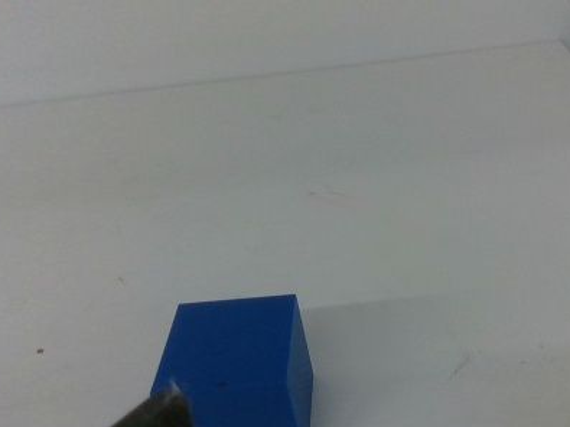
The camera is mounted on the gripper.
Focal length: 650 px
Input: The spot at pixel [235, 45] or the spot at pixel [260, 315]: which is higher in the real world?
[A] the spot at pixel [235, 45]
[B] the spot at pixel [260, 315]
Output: B
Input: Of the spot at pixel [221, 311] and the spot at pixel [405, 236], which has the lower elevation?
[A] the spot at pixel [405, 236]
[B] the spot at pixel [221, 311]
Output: A
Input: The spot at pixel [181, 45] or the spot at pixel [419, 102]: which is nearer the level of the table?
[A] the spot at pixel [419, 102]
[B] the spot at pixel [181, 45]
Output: A
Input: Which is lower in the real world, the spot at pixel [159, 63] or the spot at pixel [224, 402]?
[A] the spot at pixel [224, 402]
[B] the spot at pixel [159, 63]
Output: B
